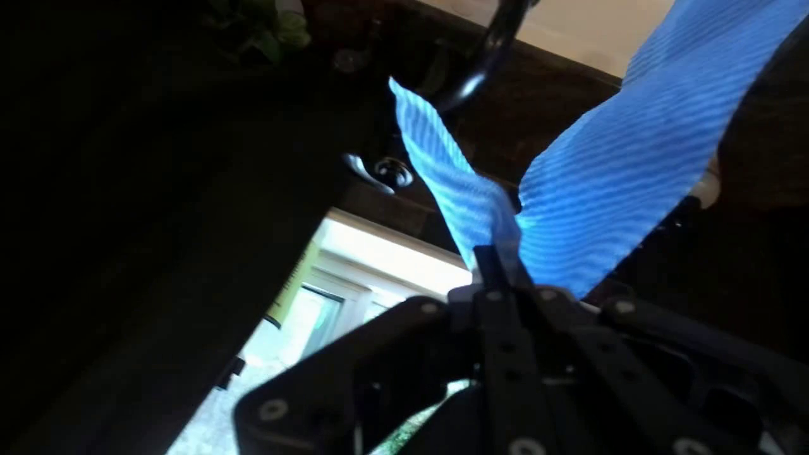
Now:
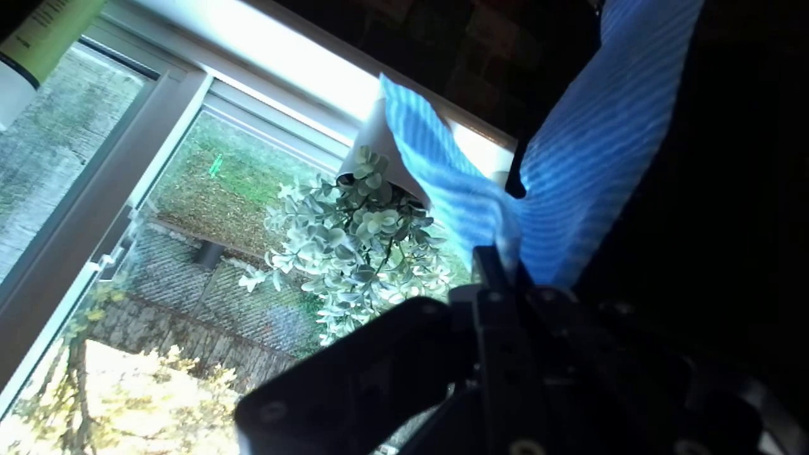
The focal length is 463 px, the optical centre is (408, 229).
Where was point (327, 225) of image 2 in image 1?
hidden
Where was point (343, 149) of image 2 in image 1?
hidden
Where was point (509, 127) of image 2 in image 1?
hidden
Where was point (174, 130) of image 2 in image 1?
hidden
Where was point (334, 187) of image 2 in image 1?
hidden
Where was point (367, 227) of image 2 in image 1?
hidden
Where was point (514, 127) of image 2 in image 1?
hidden
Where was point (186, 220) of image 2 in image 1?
hidden
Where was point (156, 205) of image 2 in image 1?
hidden
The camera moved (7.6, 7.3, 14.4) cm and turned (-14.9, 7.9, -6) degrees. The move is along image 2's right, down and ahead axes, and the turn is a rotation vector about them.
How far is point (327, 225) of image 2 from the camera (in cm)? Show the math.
Same point in image 1: hidden, so can't triangulate
Estimated depth ≈ 39.9 cm
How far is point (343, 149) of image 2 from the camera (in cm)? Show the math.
Same point in image 1: hidden, so can't triangulate
Estimated depth ≈ 53.7 cm
